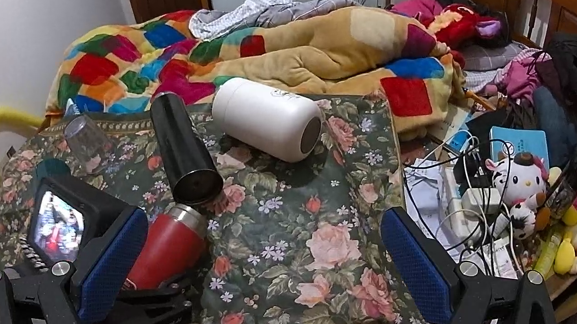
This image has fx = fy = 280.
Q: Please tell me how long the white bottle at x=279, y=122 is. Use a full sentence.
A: The overall length of the white bottle at x=279, y=122 works out to 14.4 cm.
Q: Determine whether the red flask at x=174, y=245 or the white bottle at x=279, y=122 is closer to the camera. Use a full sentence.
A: Between the red flask at x=174, y=245 and the white bottle at x=279, y=122, the one that comes first in depth is the red flask.
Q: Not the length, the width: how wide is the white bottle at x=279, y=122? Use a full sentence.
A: The white bottle at x=279, y=122 is roughly 7.7 cm across.
